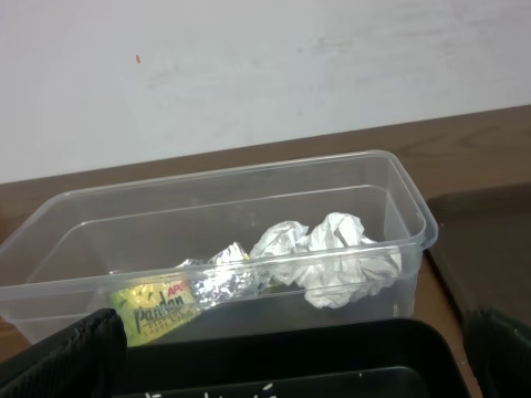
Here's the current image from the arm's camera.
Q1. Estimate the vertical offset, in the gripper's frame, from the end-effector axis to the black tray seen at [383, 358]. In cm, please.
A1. 13.7 centimetres down

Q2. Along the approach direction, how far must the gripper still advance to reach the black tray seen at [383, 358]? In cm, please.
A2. about 10.4 centimetres

